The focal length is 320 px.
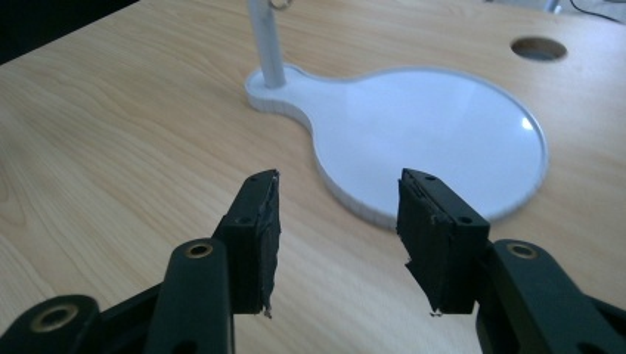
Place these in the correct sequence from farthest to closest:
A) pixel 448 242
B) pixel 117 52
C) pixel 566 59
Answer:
pixel 117 52 > pixel 566 59 > pixel 448 242

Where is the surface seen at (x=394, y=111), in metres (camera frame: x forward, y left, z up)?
(0.264, -0.069, 0.055)

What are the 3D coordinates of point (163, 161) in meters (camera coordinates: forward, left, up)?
(0.271, 0.126, 0.014)

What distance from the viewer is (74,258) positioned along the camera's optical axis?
22.0 cm

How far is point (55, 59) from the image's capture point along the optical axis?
0.407 metres

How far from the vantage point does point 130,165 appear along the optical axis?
272 millimetres

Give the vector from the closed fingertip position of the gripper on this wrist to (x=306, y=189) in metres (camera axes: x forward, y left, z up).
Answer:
(0.125, 0.013, 0.000)

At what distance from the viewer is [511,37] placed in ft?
1.114

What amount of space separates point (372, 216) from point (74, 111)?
32.6 centimetres

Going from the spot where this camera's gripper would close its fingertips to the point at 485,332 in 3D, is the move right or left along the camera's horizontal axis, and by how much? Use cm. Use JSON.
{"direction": "right", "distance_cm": 2.8}

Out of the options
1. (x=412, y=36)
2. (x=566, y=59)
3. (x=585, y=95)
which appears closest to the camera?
(x=585, y=95)

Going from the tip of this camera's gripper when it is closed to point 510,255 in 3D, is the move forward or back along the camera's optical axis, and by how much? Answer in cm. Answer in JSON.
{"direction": "back", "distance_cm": 4.6}

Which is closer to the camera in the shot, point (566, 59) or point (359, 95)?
point (359, 95)

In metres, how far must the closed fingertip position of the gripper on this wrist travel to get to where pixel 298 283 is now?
0.100

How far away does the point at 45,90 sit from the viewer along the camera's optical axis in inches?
14.31

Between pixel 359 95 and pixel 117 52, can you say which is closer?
pixel 359 95

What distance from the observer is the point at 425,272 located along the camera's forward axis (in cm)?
8.6

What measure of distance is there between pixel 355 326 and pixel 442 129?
0.159 meters

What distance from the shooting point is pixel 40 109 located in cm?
33.9

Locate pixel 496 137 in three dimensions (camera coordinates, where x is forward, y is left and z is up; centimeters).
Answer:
(23.5, -13.6, 2.9)

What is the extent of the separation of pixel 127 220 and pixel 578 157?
334mm

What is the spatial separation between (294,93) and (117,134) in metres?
0.171

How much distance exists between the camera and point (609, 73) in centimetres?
28.8

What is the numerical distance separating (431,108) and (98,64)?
1.279 ft

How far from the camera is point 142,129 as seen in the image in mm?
301

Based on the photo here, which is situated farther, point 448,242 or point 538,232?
point 538,232
